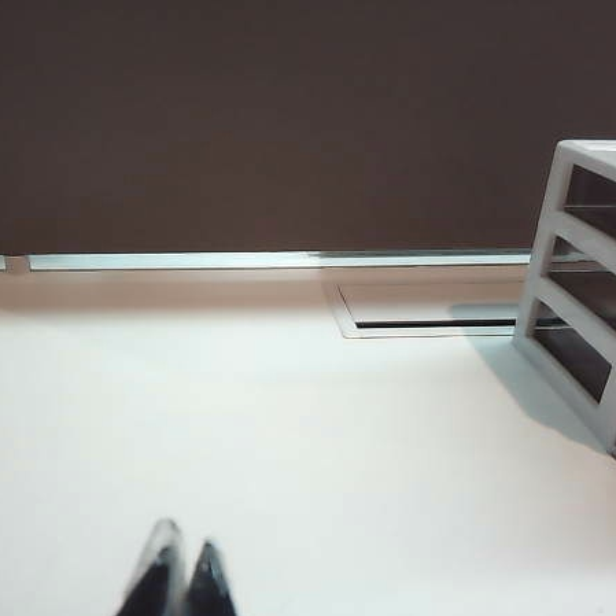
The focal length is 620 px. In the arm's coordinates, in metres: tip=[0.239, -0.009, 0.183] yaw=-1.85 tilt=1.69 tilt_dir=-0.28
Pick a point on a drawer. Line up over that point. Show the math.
Drawer: at (611, 318)
Spot straight below the gripper: below the picture
Offset right in the picture ≈ 0.231 m
Offset up in the picture ≈ 0.284 m
Picture right, in the arm's axes = (cos(yaw), sin(yaw)) = (cos(-1.85), sin(-1.85)) = (-0.276, -0.961)
Picture up, in the arm's axes = (-sin(yaw), cos(yaw)) = (0.961, -0.276)
Move = offset right × picture right + offset up × picture up = 0.231 × (-0.276, -0.961) + 0.284 × (0.961, -0.276) = (0.209, -0.300) m
Goal = tip + move = (0.239, -0.009) + (0.209, -0.300) = (0.448, -0.309) m
Length of the move = √(0.209² + (-0.300)²) = 0.366 m
Lined up before the move (within 0.02 m)? 0.366 ≥ 0.02, so no
